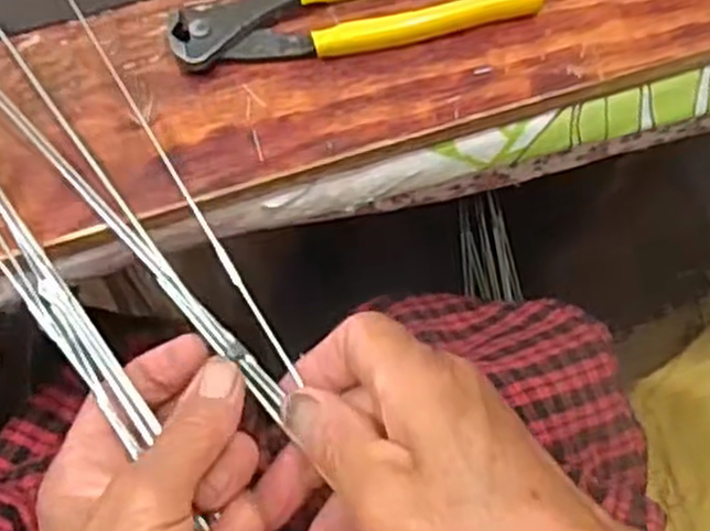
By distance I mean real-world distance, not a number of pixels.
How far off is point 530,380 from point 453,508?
0.220 meters

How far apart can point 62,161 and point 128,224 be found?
4.2cm

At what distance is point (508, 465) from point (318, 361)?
3.53 inches

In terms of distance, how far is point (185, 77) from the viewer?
15.00 inches

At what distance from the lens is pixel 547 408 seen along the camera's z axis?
467 mm

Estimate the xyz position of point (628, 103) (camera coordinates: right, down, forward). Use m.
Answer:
(0.130, -0.077, 0.401)

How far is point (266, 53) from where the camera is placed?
381 mm

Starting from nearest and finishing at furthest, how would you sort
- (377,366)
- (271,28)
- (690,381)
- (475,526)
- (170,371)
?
(475,526), (377,366), (170,371), (271,28), (690,381)

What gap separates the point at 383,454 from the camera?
0.949 ft

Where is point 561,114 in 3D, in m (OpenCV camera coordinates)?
(0.096, -0.071, 0.396)

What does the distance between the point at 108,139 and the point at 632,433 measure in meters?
0.335

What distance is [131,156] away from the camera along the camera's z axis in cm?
36.6

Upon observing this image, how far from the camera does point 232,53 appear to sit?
1.248 ft

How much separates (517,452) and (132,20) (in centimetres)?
26.0

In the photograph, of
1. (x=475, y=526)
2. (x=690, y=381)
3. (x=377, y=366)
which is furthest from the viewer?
(x=690, y=381)

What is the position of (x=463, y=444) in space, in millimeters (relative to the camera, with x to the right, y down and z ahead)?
(34, 56, 274)

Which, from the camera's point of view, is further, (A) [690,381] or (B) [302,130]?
(A) [690,381]

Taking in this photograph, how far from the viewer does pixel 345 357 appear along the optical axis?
0.325m

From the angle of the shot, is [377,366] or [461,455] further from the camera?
[377,366]

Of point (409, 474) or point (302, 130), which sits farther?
point (302, 130)

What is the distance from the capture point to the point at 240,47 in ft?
1.250

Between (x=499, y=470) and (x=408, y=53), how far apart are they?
19.8cm

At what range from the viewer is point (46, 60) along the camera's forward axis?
0.386m
